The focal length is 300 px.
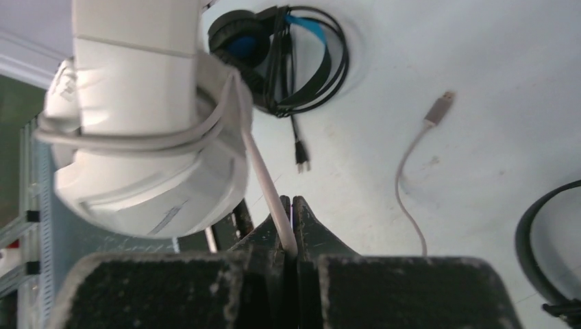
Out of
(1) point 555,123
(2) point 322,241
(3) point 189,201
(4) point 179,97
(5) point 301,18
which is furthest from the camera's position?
(5) point 301,18

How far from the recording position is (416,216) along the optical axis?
0.359 metres

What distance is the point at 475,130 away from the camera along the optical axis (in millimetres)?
354

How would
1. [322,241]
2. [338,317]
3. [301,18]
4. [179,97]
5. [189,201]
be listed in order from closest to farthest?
[338,317] < [322,241] < [179,97] < [189,201] < [301,18]

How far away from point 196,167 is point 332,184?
0.301m

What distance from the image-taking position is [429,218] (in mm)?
352

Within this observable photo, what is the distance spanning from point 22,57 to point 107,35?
389mm

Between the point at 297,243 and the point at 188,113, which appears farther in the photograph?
the point at 188,113

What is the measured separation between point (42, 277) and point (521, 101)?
0.917 metres

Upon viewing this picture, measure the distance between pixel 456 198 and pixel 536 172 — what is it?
0.084m

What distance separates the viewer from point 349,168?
408 millimetres

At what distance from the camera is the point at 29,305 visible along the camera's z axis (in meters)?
0.629

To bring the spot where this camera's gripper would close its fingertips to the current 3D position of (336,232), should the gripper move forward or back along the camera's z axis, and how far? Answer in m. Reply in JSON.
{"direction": "forward", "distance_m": 0.246}

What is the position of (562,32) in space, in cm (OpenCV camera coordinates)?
(31.2, -15.4, 33.9)

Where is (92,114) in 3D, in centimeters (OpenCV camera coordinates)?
(-6.9, -1.8, 10.1)

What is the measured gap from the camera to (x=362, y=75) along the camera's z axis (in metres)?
0.432

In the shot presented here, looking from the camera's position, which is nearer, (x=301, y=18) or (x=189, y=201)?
(x=189, y=201)

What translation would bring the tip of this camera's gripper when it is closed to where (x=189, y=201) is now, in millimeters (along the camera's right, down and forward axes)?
(-52, 1, 2)

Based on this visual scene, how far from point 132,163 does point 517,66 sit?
1.391 feet

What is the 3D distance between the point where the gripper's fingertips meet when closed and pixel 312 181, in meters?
0.279

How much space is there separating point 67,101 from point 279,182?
0.351 m

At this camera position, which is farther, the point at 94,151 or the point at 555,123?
the point at 555,123

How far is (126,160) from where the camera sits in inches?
4.52

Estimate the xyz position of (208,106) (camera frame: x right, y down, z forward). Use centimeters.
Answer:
(-3.7, -2.5, 12.9)

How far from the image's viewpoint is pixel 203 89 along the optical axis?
124 mm

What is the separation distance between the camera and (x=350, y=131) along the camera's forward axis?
0.420 meters

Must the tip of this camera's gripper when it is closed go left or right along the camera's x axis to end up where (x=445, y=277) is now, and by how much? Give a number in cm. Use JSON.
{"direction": "right", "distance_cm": 1.8}
